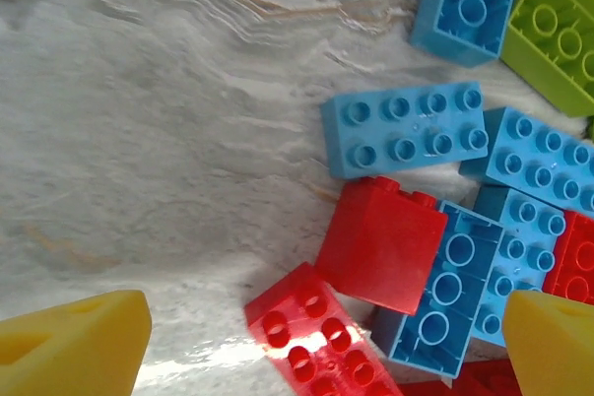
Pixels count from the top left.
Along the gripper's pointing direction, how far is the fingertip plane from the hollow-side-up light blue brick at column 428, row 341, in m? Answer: The hollow-side-up light blue brick at column 428, row 341 is 0.036 m ahead.
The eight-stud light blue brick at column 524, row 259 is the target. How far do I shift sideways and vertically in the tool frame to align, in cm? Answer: The alignment correction needed for the eight-stud light blue brick at column 524, row 259 in the gripper's frame is 8.5 cm to the right and 3.5 cm down.
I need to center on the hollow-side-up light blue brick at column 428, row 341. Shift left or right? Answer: Right, as far as I can tell.
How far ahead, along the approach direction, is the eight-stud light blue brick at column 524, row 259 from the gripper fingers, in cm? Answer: Approximately 6.3 cm.
